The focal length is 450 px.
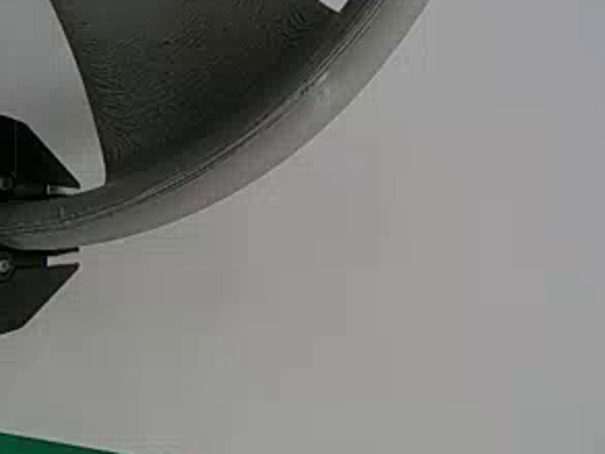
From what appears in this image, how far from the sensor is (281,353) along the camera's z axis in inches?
13.22

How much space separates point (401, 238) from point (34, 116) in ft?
1.049

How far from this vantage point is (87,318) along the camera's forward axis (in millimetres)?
348

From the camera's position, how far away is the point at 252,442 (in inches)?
13.16

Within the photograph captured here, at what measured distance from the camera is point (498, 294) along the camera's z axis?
32.7 cm

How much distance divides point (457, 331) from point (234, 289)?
16.4 cm

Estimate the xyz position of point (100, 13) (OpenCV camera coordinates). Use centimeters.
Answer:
(-6.2, -6.6, 13.0)

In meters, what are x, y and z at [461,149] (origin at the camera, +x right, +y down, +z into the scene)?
(0.113, -0.056, 0.333)

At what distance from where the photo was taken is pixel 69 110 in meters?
0.358

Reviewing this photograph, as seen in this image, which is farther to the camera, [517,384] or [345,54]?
[517,384]

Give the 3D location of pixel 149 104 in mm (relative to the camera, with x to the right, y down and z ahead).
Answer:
(-47, -37, 131)

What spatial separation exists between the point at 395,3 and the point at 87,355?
0.350 metres

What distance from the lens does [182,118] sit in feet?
0.427

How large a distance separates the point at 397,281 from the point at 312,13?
0.242 m

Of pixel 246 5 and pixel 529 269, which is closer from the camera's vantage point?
pixel 246 5

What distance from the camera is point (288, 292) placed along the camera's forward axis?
0.338 m

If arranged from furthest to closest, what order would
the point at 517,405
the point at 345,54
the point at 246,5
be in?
the point at 517,405 → the point at 246,5 → the point at 345,54

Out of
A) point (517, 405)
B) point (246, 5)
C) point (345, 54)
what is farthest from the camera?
point (517, 405)

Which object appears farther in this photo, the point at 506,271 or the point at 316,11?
the point at 506,271

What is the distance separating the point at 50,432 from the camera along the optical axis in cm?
34.7

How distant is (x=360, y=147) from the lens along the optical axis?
1.112ft

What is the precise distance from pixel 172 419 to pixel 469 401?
0.724ft

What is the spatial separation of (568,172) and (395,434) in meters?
0.222
